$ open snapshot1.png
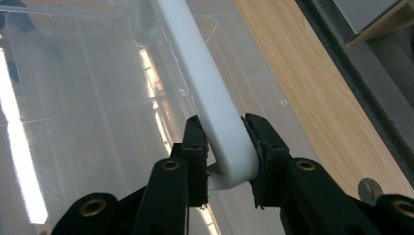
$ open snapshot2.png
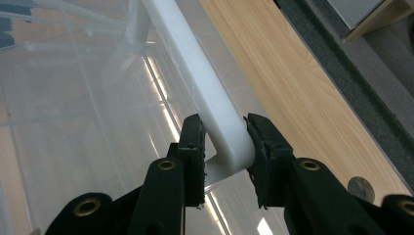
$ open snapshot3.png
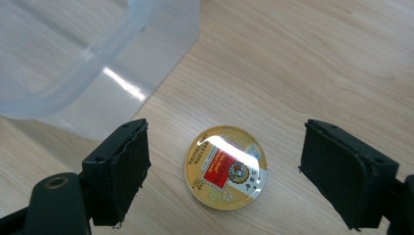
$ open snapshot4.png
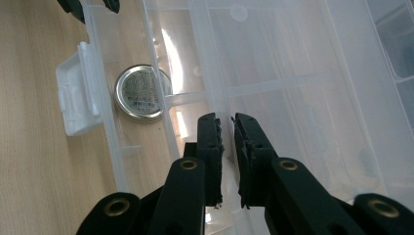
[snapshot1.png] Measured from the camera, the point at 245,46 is 15.9 inches away.
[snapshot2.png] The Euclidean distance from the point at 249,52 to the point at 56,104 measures 14.0 inches.
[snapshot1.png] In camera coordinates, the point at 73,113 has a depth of 10.6 inches.
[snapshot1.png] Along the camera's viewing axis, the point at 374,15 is 44.3 inches out.
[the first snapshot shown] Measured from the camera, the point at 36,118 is 10.2 inches away.
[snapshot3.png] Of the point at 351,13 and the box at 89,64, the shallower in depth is the box at 89,64.
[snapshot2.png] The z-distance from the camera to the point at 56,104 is 13.2 inches.
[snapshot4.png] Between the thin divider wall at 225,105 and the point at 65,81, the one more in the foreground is the thin divider wall at 225,105.
